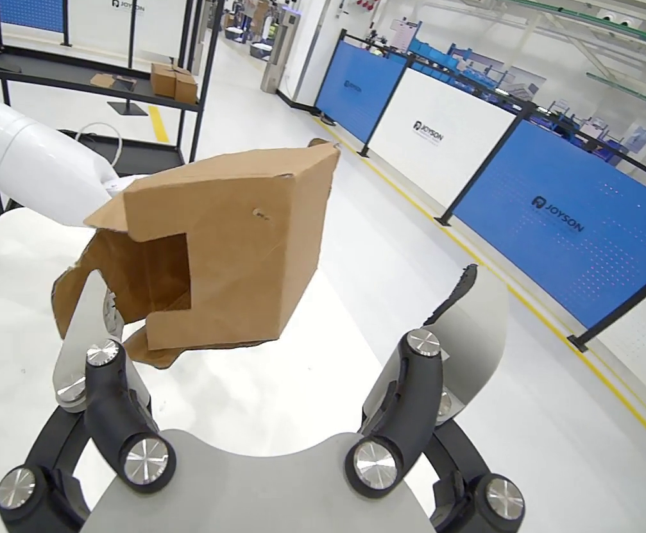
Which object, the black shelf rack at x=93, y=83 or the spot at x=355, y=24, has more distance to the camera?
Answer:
spot at x=355, y=24
